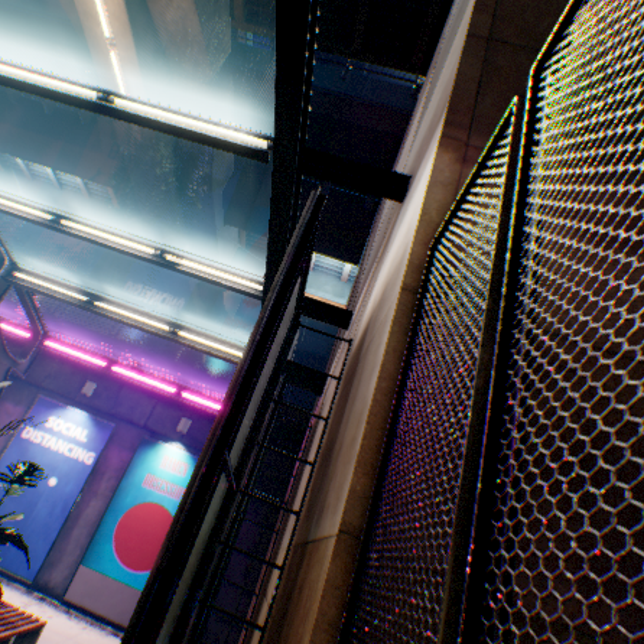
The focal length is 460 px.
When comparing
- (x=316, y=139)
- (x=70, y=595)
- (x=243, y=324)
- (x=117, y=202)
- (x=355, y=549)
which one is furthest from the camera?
(x=243, y=324)

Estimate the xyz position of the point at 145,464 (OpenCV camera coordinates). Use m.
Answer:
(-5.23, 4.13, 13.33)

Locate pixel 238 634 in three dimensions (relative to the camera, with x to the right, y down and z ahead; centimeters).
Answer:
(-219, 787, 1213)

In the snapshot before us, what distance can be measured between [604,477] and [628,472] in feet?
0.48

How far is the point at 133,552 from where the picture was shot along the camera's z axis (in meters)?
12.4

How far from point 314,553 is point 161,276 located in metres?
22.4

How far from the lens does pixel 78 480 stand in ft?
42.2

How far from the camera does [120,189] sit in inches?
697

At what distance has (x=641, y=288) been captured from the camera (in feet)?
10.9

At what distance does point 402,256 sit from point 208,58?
11684 mm

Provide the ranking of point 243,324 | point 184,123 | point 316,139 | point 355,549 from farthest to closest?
point 243,324 → point 316,139 → point 184,123 → point 355,549

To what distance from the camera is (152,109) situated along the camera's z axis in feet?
18.2

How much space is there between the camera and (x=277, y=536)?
358 inches

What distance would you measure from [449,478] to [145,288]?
130ft

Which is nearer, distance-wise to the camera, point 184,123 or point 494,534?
point 494,534

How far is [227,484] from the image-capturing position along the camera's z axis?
4.76 metres

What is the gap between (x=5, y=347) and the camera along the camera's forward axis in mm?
11989

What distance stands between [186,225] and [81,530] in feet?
38.0

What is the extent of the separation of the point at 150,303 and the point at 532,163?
40.0 m

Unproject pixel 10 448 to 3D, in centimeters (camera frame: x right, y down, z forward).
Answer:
(-918, 370, 1292)

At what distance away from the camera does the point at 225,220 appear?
18924 mm

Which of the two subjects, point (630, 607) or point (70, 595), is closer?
point (630, 607)
